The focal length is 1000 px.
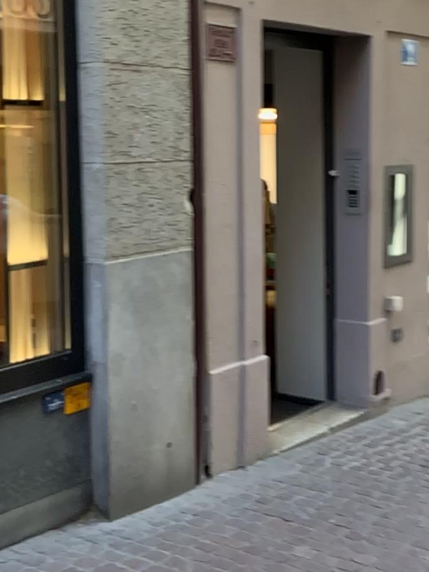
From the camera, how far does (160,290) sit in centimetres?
451

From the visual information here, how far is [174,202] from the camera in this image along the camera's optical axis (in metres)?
4.52

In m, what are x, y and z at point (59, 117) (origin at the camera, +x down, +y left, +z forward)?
(-0.71, 0.65, 4.17)

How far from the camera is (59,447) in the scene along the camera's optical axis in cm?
425

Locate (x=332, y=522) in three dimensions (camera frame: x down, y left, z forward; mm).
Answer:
(1004, -507, 4347)

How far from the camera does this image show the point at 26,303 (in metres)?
4.36

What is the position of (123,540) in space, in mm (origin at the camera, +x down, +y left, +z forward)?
(1011, 360, 4112)

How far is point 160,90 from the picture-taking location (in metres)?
4.39

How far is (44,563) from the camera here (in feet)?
12.7

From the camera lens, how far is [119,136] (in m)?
4.22

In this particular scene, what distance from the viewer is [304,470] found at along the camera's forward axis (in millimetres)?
4996

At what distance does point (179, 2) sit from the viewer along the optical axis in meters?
4.45
